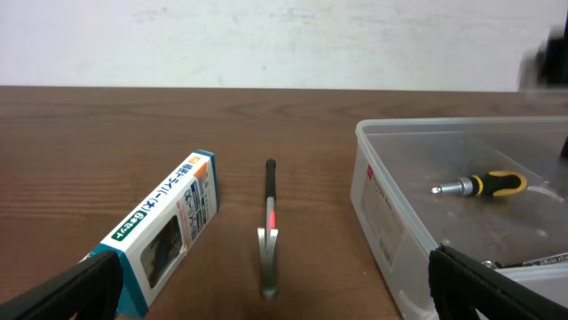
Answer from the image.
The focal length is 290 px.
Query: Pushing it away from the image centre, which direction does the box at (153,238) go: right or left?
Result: left
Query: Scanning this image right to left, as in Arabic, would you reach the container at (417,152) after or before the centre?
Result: before
